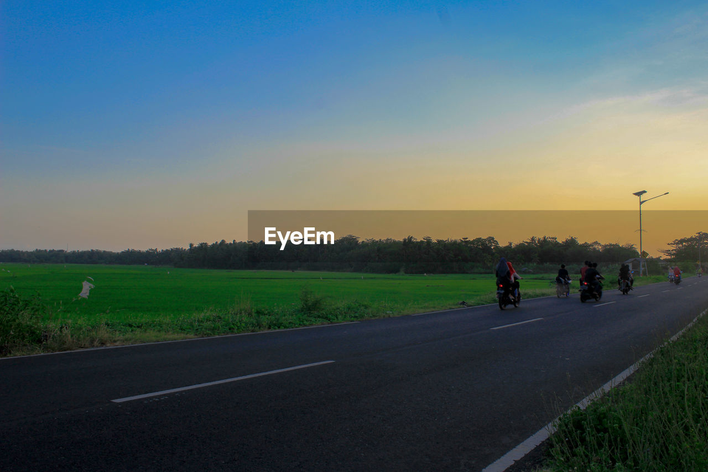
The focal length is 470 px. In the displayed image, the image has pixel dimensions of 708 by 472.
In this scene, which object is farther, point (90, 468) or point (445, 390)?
point (445, 390)

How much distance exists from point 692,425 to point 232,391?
5070 millimetres

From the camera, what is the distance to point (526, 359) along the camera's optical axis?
340 inches

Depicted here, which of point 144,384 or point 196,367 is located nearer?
point 144,384

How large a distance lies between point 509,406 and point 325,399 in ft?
7.39

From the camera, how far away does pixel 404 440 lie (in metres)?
4.57

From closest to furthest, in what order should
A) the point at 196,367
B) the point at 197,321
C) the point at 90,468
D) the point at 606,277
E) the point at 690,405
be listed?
1. the point at 90,468
2. the point at 690,405
3. the point at 196,367
4. the point at 197,321
5. the point at 606,277

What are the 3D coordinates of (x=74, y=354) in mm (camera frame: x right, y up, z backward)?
(-5480, -2320, -9273)

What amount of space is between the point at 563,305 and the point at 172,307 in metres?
18.8

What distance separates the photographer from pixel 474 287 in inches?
1847

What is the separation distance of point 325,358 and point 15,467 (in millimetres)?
5372

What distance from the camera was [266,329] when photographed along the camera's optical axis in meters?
13.6

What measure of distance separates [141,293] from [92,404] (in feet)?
111

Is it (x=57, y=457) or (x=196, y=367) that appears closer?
(x=57, y=457)

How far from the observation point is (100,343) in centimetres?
1059

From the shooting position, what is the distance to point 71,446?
14.2 feet

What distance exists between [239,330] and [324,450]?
367 inches

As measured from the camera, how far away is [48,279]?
5900 centimetres

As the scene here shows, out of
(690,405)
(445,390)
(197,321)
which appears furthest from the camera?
(197,321)

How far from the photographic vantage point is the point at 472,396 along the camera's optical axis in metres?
6.17

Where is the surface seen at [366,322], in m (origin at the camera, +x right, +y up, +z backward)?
(0.41, -2.77, -15.08)

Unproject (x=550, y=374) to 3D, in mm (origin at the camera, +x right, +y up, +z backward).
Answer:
(3094, -2182, -7465)

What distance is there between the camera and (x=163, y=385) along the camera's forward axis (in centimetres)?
662
